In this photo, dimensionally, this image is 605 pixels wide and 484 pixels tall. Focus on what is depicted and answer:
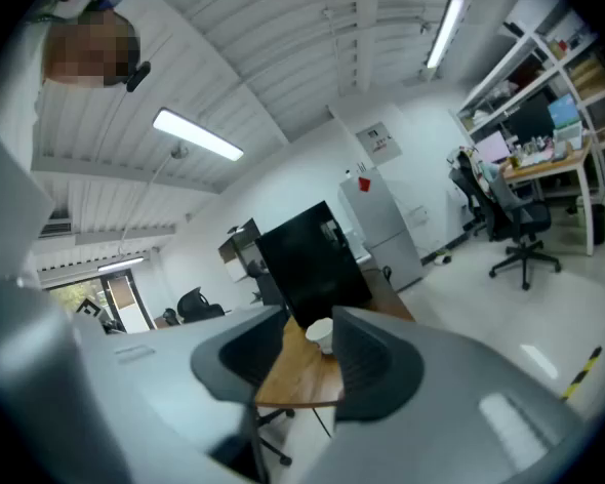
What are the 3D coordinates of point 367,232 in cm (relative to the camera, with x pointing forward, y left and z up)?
(167.0, -74.1, 10.7)

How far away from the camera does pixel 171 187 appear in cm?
181.1

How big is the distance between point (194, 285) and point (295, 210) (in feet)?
9.766

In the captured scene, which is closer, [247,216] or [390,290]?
[390,290]

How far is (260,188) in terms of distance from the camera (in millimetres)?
2542

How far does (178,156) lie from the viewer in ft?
4.008

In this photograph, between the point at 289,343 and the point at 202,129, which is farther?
the point at 202,129

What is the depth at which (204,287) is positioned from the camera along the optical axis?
3064 millimetres

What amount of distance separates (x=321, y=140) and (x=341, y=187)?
1.165 meters

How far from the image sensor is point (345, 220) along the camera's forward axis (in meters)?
2.227

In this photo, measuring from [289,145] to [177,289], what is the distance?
435.8 centimetres

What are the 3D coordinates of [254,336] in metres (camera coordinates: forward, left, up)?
(0.073, 0.025, -0.050)

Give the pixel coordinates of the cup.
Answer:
[320,335]

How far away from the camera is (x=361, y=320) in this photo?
3.05 inches

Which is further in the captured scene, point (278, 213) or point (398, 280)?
point (278, 213)

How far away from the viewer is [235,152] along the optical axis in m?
1.711

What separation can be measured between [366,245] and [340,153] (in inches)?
58.53

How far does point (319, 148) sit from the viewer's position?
7.258 feet
